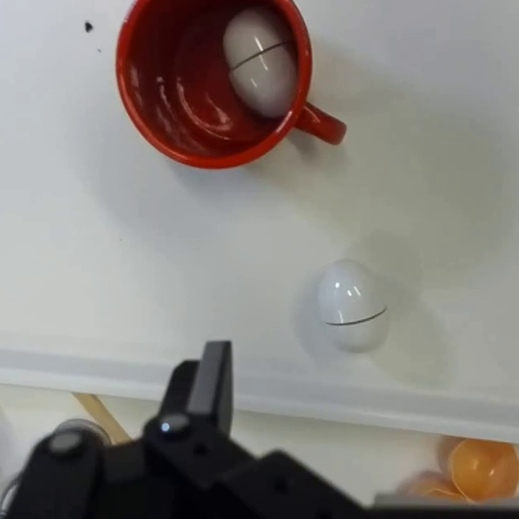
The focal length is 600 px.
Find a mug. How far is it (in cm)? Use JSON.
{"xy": [193, 117], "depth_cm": 33.5}
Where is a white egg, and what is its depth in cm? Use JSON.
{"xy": [353, 308], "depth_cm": 33.6}
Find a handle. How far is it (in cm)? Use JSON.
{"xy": [316, 121], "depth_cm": 29.9}
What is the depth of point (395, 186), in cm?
35.4
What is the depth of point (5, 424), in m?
0.436
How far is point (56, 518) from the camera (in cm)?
9.1
